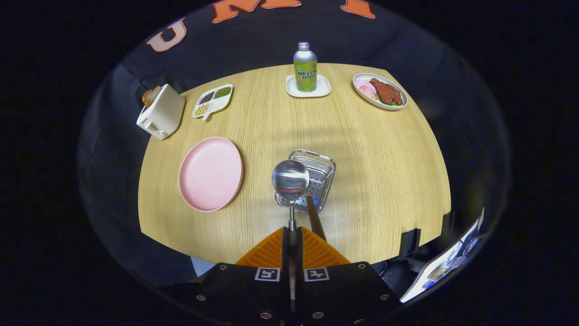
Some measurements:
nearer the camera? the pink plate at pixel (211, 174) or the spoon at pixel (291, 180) the spoon
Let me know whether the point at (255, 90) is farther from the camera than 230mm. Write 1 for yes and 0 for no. 1
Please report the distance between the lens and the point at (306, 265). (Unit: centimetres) 7.7cm
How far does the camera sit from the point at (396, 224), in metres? 0.250m
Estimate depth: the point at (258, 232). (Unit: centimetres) 28.0cm
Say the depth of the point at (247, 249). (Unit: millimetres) 269mm
